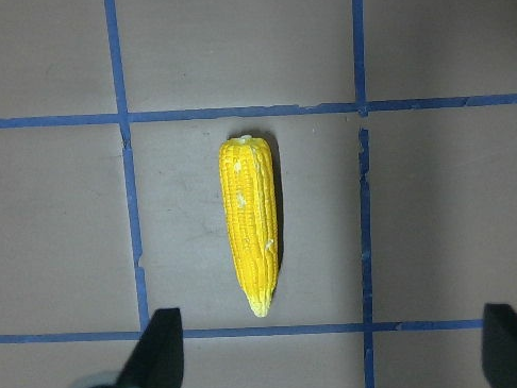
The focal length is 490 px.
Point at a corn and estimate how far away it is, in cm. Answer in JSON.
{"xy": [246, 166], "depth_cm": 45.4}
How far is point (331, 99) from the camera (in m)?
0.488
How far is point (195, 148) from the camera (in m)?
0.499
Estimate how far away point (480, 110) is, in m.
0.488
